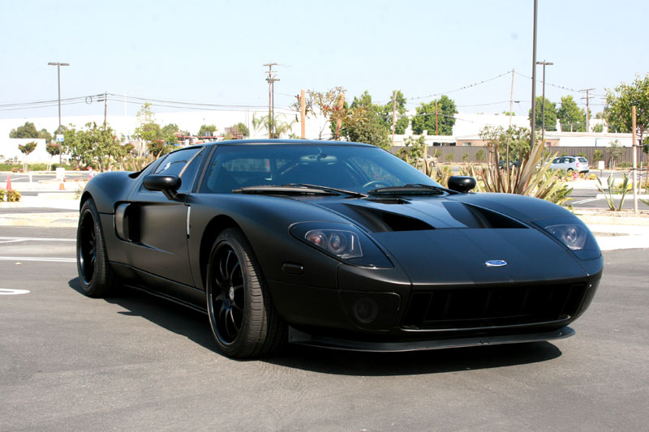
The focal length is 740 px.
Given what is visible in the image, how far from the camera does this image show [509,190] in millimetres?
12344

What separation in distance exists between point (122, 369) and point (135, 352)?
1.37 ft

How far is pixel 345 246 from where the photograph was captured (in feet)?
11.9

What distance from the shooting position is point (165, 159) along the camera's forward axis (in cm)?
582

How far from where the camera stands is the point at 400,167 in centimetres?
523

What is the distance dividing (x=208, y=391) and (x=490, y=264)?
149 cm

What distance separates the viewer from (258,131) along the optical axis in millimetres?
73562

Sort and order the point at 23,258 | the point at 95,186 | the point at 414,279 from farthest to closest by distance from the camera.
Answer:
the point at 23,258 > the point at 95,186 > the point at 414,279

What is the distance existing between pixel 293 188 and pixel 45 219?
37.6ft

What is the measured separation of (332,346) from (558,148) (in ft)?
254

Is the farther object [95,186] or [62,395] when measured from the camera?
[95,186]

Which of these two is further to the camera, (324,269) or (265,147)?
(265,147)

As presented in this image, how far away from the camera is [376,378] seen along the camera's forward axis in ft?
12.3

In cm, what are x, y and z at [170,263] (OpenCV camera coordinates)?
(-103, 31, 497)

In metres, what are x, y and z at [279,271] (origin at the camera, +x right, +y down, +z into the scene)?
(-0.23, 0.28, 3.76)

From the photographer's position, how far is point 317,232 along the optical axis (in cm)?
369

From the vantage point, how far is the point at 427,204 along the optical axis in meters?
4.31

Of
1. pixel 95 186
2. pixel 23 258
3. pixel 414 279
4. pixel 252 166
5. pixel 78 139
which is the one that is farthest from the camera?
pixel 78 139

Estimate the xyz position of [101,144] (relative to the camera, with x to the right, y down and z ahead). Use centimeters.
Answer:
(-1429, -457, 4756)

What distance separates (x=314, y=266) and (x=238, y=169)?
4.86 feet

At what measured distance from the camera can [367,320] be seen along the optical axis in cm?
355

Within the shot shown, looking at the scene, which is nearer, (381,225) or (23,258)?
(381,225)

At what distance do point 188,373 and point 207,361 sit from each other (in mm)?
239
